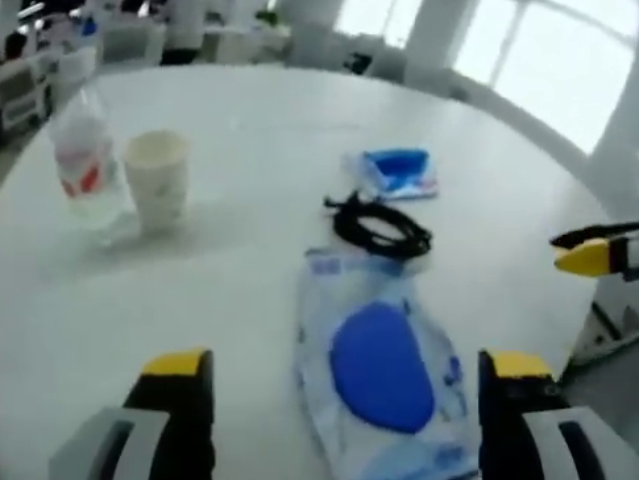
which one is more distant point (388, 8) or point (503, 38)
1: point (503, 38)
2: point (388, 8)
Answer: 2
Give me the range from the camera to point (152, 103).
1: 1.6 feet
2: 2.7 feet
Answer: 1
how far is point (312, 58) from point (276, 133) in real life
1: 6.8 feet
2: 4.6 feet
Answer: 1
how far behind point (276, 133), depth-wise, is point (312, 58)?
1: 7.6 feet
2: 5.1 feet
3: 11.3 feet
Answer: 2
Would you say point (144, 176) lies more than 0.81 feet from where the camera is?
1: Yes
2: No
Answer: 2
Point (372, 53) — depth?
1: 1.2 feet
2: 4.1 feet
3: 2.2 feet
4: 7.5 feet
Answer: 4
